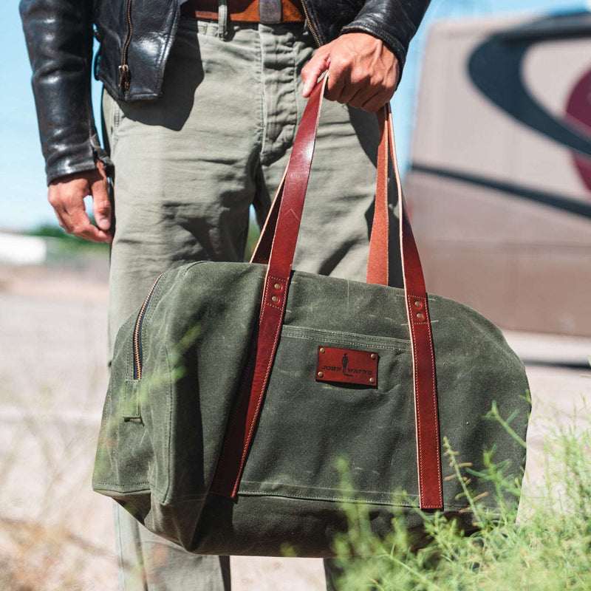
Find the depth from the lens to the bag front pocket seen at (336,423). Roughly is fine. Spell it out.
One hundred twenty centimetres
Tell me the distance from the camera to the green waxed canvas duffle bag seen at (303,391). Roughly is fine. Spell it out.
One hundred nineteen centimetres
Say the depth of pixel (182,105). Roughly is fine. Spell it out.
One hundred thirty-two centimetres
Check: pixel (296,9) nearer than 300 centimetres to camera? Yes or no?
Yes
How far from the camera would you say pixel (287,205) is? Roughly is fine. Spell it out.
One hundred twenty-two centimetres
